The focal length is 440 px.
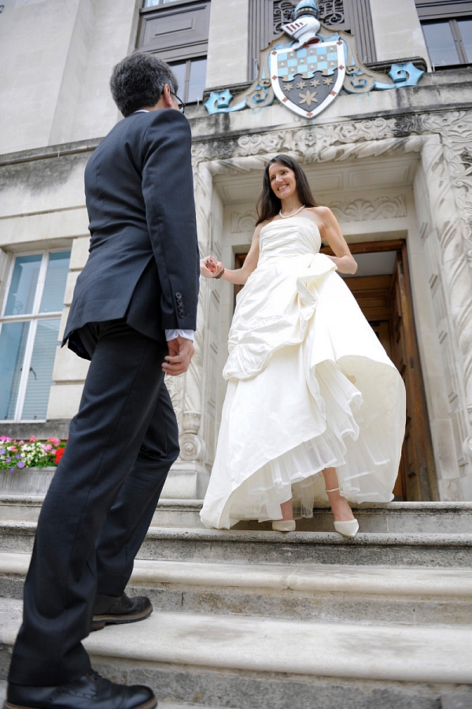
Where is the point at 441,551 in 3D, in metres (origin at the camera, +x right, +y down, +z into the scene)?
(0.97, 0.93, 2.09)

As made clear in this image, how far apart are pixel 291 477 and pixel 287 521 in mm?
287

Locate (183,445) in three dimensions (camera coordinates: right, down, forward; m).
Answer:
(-0.51, 0.88, 4.29)

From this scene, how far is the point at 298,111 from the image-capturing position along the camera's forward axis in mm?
5359

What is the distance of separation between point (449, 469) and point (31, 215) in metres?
6.13

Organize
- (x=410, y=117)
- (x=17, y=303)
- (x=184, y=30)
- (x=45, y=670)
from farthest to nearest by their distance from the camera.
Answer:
(x=184, y=30), (x=17, y=303), (x=410, y=117), (x=45, y=670)

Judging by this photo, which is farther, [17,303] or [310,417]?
[17,303]

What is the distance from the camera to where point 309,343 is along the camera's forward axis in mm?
2498

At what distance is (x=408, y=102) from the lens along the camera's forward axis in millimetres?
5172

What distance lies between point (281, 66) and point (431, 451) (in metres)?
5.10

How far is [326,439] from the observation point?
234 cm

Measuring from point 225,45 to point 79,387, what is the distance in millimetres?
6507

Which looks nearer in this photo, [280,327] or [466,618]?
[466,618]

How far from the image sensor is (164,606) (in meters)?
1.77

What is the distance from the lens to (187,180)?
4.80 ft

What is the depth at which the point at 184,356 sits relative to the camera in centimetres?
141

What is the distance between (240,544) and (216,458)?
0.51m

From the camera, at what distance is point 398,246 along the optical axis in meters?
5.74

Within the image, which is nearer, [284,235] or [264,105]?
[284,235]

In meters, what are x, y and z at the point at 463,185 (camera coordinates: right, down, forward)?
(2.43, -1.80, 4.71)

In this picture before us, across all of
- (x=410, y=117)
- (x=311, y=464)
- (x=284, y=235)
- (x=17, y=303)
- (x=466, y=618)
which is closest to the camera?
(x=466, y=618)

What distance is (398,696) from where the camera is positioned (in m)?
1.11

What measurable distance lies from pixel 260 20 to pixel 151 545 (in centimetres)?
881
